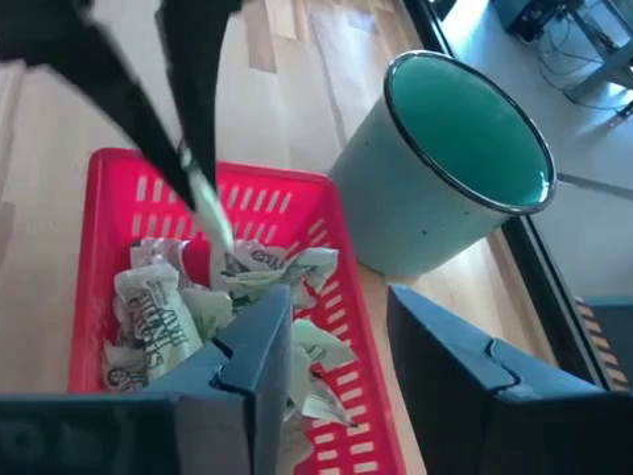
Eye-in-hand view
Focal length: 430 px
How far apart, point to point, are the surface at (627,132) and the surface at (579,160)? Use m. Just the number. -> 0.851
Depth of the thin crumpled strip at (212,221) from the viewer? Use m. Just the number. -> 0.164
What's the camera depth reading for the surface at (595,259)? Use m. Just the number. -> 2.011
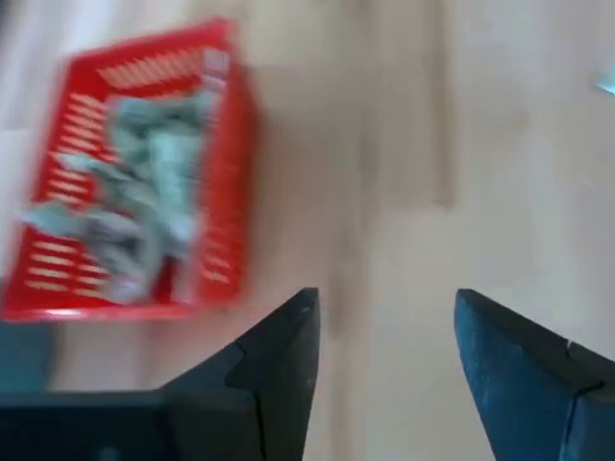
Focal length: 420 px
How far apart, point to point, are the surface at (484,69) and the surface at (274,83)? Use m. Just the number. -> 0.126
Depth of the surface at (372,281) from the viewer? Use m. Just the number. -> 0.202
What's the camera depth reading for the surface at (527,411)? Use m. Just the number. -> 0.067
